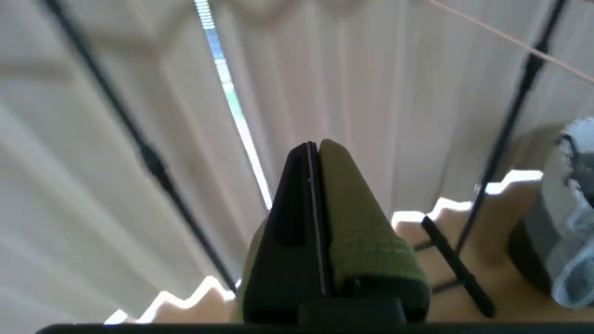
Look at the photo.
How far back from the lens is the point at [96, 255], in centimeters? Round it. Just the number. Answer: 88
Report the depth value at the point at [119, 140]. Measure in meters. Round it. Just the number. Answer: 0.62
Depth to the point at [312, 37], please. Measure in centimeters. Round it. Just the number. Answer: 59
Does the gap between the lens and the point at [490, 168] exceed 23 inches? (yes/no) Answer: Yes
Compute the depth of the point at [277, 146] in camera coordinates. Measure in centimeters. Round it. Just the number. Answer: 78
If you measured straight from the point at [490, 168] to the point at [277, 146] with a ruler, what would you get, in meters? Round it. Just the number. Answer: 0.54
